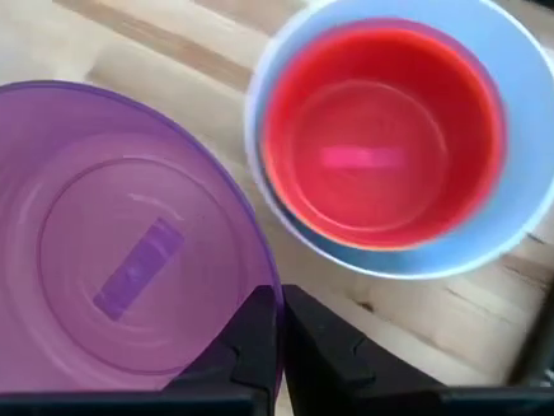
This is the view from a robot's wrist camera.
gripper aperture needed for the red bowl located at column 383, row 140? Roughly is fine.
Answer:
12cm.
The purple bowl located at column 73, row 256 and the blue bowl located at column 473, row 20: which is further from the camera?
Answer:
The blue bowl.
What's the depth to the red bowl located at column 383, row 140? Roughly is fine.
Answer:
25cm.
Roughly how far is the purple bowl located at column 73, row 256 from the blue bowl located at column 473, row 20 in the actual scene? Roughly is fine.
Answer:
23cm.
